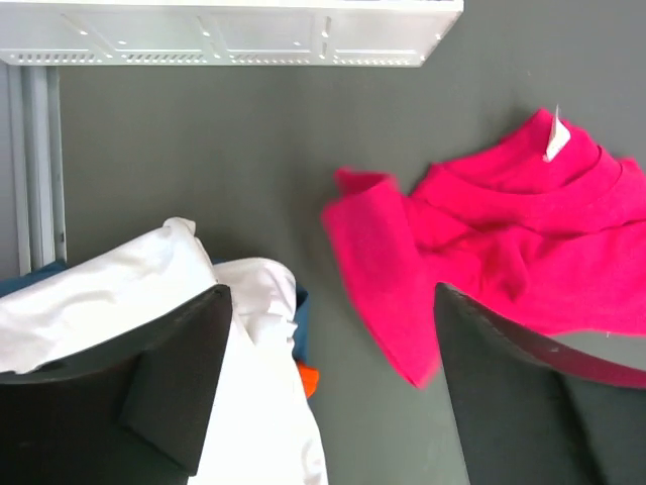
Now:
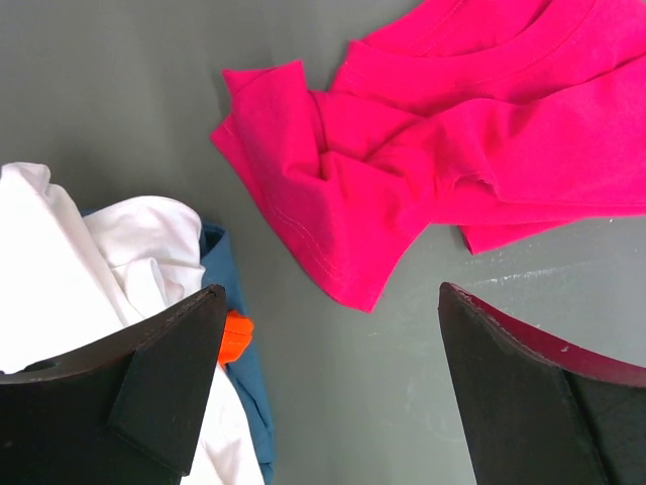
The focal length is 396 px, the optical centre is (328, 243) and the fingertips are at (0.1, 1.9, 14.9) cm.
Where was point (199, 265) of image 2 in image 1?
[294, 321]
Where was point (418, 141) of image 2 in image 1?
[474, 249]
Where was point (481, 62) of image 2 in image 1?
[529, 202]
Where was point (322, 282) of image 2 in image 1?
[386, 349]
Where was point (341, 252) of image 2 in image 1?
[406, 324]
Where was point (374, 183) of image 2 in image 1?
[437, 274]
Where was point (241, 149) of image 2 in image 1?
[343, 229]
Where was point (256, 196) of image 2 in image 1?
[346, 269]
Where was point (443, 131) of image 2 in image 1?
[497, 245]
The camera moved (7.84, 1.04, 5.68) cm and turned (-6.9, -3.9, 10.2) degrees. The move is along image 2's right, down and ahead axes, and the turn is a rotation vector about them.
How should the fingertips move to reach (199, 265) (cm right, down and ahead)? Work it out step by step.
Same point in image 1: (294, 321)
Lens distortion: small
Without the rotation = (294, 321) rotated by (6.9, 3.9, -10.2) degrees = (331, 275)
Shift in x = 331 - 199 = 132 px
Pixels from centre = 331 - 328 = 3 px
Depth = (focal length * move right - pixels from centre * move ahead) / shift = (396 * 7.84 - 3 * 5.68) / 132 = (3104.64 - 17.04) / 132 = 3087.6 / 132 = 23.4 cm
Right of the camera = (x - centre x) * depth / focal length = (199 - 328) * 23.4 / 396 = -7.6 cm
Down from the camera = (y - centre y) * depth / focal length = (265 - 243) * 23.4 / 396 = 1.3 cm
Offset = (right, down, depth) - fingertips = (-7.6, 1.3, 23.4) - (0.1, 1.9, 14.9) = (-7.7, -0.6, 8.5) cm
Between the fingers? no
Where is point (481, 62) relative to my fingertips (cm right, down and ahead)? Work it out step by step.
Same point in image 1: (529, 202)
Lens distortion: small
Without the rotation = (529, 202) rotated by (6.9, 3.9, -10.2) degrees = (554, 111)
Shift in x = 554 - 481 = 73 px
Pixels from centre = 554 - 328 = 226 px
Depth = (focal length * move right - pixels from centre * move ahead) / shift = (396 * 7.84 - 226 * 5.68) / 73 = (3104.64 - 1283.68) / 73 = 1820.96 / 73 = 24.9 cm
Right of the camera ~ 9.8 cm
Down from the camera ~ -11.5 cm
Offset = (right, down, depth) - fingertips = (9.8, -11.5, 24.9) - (0.1, 1.9, 14.9) = (9.7, -13.4, 10.0) cm
Between the fingers? no
